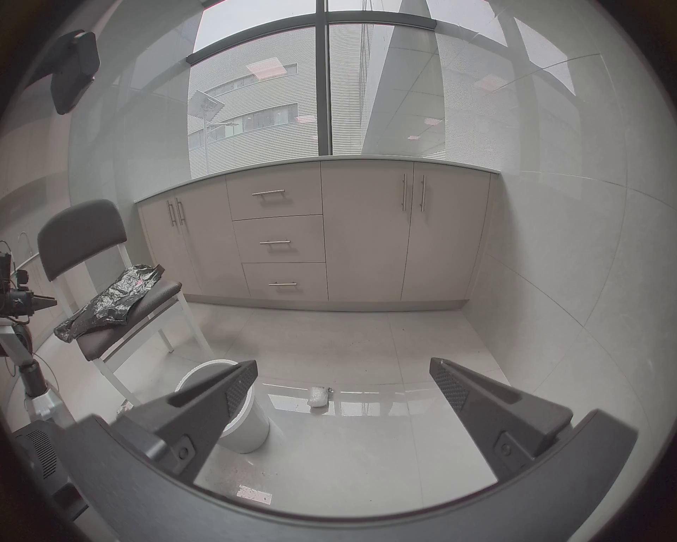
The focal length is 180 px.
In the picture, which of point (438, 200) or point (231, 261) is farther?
point (231, 261)

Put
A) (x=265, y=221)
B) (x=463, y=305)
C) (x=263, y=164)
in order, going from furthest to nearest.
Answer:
(x=463, y=305) → (x=265, y=221) → (x=263, y=164)

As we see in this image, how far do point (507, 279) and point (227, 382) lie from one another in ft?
3.092

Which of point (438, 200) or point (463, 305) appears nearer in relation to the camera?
point (438, 200)

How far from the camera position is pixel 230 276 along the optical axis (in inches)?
36.54

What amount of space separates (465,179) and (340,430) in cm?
106.5

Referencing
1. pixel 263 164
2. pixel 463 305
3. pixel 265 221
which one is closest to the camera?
pixel 263 164

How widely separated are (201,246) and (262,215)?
435 millimetres

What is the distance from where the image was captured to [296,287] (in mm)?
927

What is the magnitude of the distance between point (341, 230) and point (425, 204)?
38.0 cm

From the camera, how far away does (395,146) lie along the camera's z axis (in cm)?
101.6

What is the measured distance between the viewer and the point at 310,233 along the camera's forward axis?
2.611 feet

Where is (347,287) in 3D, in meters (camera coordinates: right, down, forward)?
(0.045, 0.077, 0.904)

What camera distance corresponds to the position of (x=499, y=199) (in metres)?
0.616

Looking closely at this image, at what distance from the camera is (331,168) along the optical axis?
66.8 centimetres

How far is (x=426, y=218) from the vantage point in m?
0.728

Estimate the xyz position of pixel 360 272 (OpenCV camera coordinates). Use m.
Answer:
(0.102, 0.006, 0.865)

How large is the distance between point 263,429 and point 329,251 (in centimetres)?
72.6

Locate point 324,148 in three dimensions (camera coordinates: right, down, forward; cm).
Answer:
(-9.0, -75.5, 98.8)

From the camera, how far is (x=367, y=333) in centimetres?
87.9

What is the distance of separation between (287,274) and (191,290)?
2.404 ft

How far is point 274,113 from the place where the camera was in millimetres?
933

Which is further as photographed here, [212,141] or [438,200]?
[212,141]
